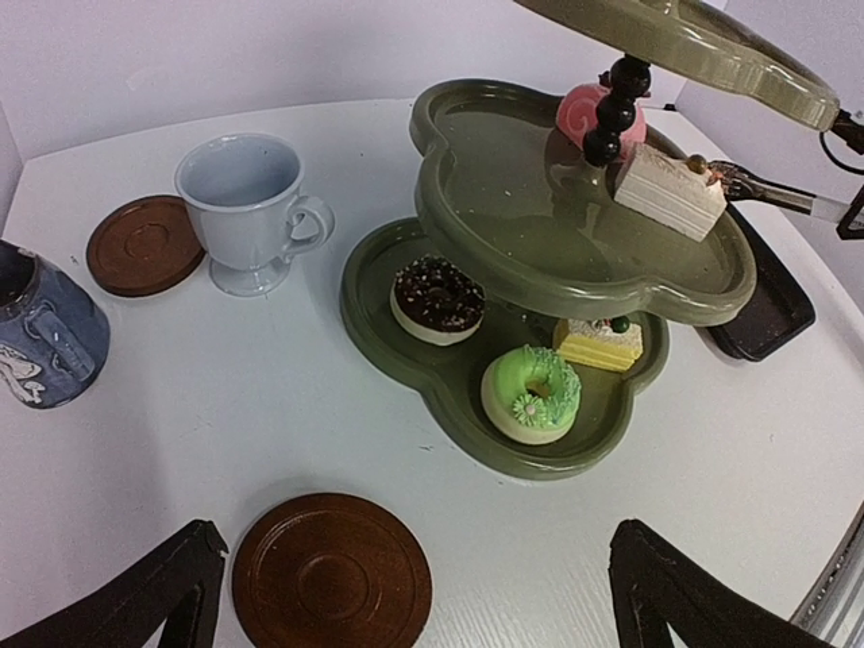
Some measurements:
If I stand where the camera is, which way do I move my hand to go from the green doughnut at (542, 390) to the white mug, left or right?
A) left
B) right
A)
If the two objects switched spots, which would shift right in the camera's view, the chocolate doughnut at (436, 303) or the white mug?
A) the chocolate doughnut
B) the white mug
B)
